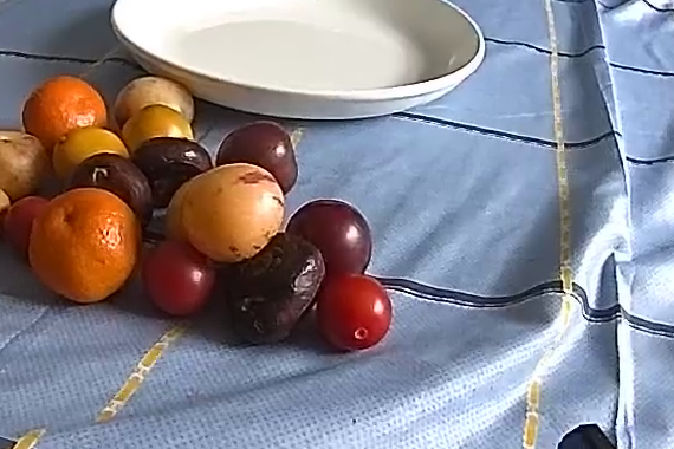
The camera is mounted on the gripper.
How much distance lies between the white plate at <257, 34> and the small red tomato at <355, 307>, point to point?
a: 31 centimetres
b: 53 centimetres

a

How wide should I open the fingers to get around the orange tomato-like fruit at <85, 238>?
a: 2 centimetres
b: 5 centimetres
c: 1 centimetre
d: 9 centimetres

b

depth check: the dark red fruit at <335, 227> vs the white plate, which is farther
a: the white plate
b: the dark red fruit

a

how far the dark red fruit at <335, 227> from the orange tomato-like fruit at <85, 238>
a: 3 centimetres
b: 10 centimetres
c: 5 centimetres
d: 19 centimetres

b

